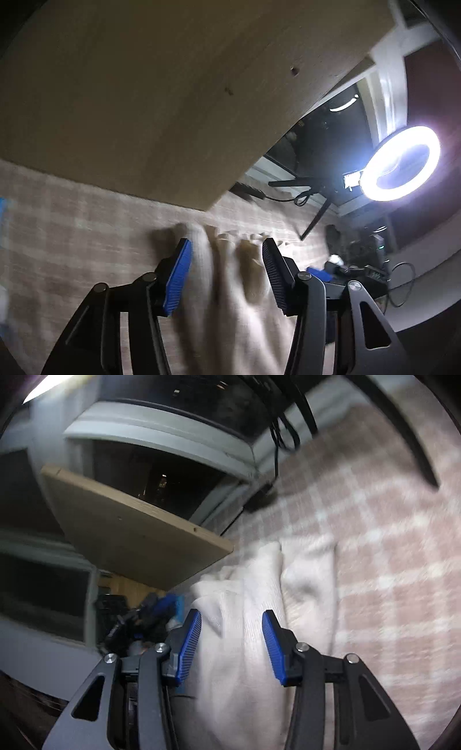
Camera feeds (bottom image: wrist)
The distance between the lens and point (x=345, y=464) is 11.2 cm.
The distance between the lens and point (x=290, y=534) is 16.6 cm.
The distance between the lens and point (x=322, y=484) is 13.4 cm.
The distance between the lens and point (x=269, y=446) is 20.6 cm.
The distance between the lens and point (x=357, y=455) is 10.0 cm.
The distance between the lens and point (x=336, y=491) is 12.2 cm.
